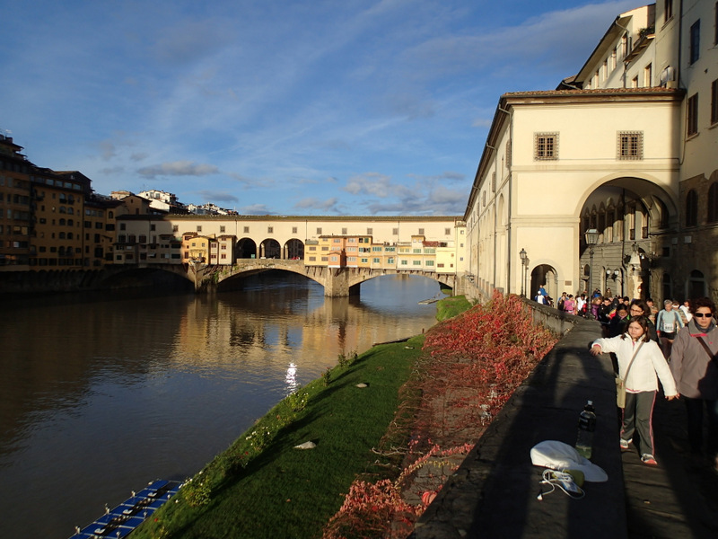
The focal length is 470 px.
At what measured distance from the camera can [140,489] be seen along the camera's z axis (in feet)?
38.2

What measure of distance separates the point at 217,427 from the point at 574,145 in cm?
1702

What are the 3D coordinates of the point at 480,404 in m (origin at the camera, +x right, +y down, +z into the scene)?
(3.02, 3.35, 11.56)

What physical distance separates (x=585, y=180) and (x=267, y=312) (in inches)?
1330

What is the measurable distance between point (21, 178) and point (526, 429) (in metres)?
60.7

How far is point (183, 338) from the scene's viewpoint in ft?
103

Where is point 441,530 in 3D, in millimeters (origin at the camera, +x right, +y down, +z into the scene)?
(544, 1727, 3086)

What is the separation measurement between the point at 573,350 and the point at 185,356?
22.7 meters

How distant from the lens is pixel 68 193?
58344mm

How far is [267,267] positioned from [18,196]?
27.9m

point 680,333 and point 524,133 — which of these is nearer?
point 680,333

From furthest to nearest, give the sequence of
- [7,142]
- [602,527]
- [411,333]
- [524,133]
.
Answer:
[7,142] > [411,333] > [524,133] > [602,527]

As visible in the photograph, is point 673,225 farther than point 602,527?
Yes

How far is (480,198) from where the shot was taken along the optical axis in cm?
3578

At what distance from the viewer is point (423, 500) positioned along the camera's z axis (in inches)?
276

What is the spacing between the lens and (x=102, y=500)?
11.1m

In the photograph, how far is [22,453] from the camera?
44.7 ft

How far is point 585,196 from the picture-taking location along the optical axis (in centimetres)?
1850

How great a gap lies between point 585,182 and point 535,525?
18.1 m

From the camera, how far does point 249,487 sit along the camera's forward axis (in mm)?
9086

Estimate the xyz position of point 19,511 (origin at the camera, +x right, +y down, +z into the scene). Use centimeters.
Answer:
(-783, 558, 1074)

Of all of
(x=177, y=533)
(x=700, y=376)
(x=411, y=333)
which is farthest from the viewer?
(x=411, y=333)

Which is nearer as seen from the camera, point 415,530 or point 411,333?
point 415,530
